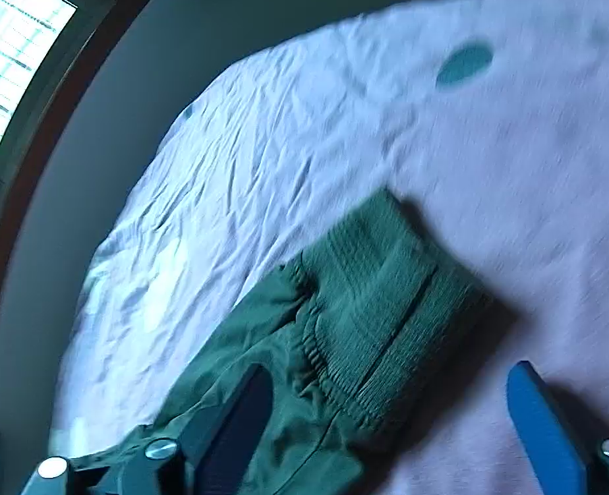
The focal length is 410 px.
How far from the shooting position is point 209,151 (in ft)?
1.382

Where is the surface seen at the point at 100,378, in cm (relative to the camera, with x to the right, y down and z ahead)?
(-28.1, 16.5, 47.5)

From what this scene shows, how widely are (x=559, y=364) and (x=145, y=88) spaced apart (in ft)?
3.107

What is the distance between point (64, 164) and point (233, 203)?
0.709 metres

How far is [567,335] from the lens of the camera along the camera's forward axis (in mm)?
84

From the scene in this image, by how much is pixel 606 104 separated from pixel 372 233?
99mm

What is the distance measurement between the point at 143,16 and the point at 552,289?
1000mm

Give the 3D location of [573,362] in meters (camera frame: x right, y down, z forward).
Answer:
(0.064, 0.028, 0.081)

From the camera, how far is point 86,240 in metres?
0.826

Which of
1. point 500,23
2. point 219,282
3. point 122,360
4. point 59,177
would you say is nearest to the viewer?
point 500,23

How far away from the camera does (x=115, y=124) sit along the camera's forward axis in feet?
2.679

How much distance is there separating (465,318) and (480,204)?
0.040 meters

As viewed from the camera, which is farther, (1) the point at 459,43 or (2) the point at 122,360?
(2) the point at 122,360

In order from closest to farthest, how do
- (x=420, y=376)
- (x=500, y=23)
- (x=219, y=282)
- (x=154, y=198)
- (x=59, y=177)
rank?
(x=420, y=376) → (x=500, y=23) → (x=219, y=282) → (x=154, y=198) → (x=59, y=177)

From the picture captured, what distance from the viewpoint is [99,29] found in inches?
29.84

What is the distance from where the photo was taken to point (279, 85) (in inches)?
13.40

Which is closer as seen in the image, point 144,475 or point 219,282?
point 144,475

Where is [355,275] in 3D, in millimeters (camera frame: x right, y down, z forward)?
(20, 11, 155)

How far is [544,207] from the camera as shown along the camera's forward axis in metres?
0.105

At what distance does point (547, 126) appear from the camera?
0.115 m

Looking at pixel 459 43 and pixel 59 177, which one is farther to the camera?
pixel 59 177

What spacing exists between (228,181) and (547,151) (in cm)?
25.9

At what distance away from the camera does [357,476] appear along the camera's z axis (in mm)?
116
